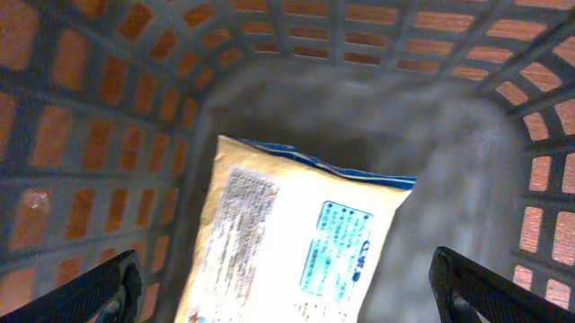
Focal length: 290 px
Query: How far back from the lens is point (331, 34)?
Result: 17.4 cm
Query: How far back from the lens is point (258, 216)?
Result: 19.1 cm
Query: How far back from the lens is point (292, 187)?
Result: 18.9 cm
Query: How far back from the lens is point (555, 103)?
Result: 15.8 cm
